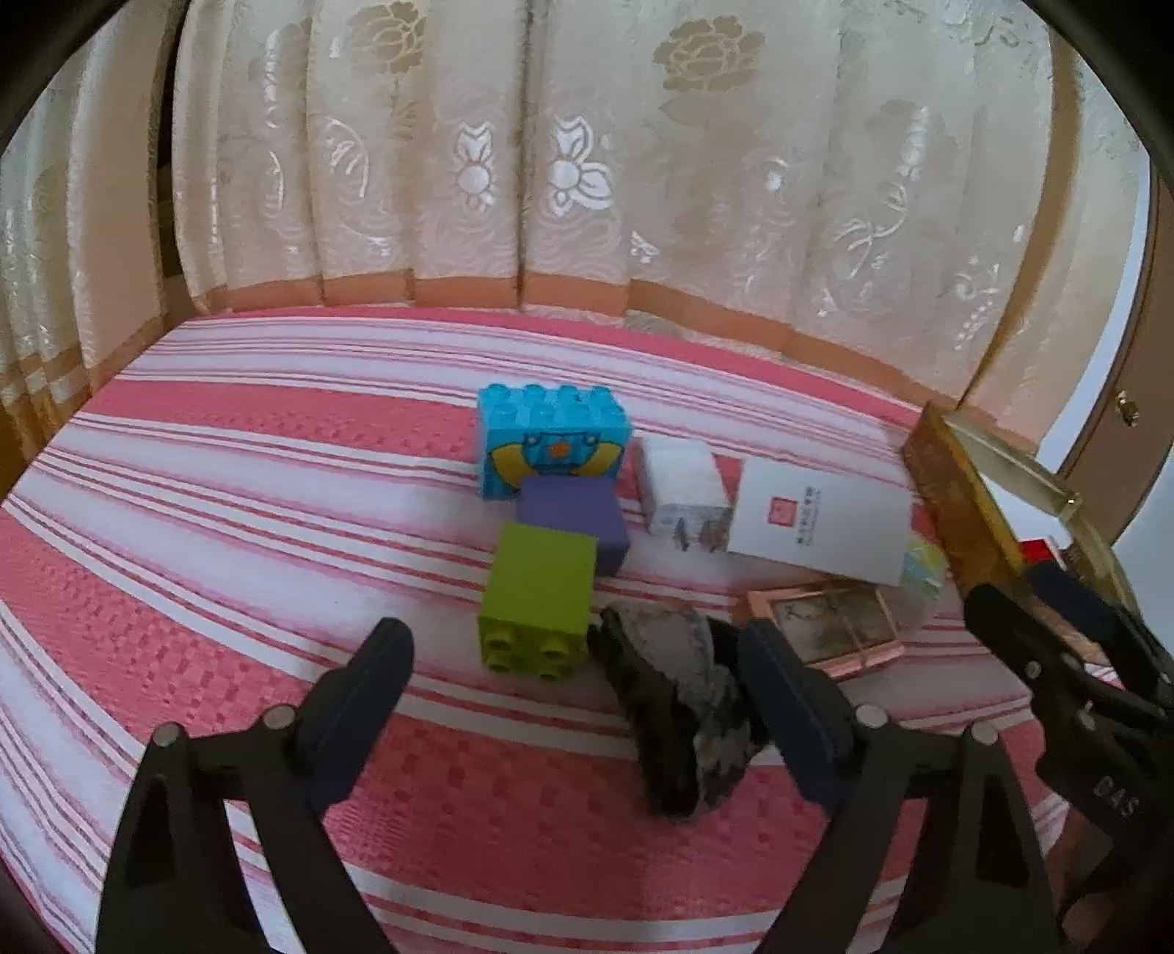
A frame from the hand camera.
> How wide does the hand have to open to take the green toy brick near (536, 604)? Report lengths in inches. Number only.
1.2
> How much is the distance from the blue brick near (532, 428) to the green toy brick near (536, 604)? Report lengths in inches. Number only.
3.0
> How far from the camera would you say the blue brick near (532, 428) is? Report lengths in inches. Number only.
6.9
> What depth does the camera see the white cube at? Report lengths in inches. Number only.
7.5
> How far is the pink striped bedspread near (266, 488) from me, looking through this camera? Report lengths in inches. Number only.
7.2
